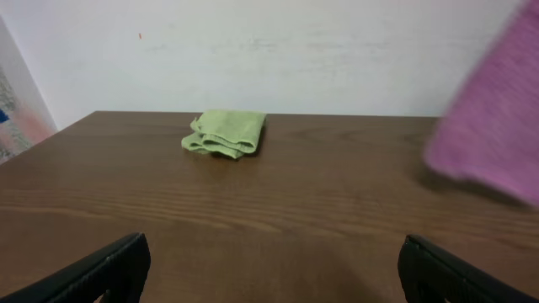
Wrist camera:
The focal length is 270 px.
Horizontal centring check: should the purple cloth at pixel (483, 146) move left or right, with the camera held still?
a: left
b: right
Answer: a
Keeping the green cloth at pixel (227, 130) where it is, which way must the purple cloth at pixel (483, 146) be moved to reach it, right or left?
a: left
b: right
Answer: a
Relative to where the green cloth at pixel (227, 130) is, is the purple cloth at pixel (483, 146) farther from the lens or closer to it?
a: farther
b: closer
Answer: b
